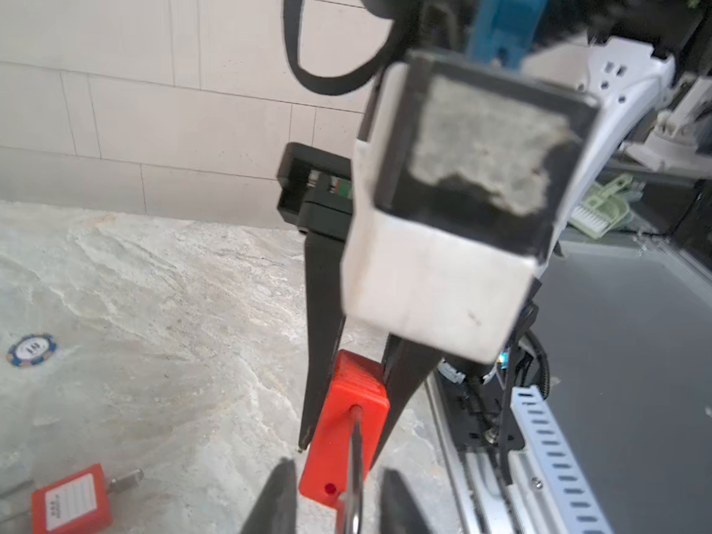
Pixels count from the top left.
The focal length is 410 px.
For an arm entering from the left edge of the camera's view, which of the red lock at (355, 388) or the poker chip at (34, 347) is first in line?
The poker chip

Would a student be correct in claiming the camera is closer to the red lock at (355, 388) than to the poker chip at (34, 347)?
Yes

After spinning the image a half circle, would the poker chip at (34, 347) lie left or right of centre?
Right

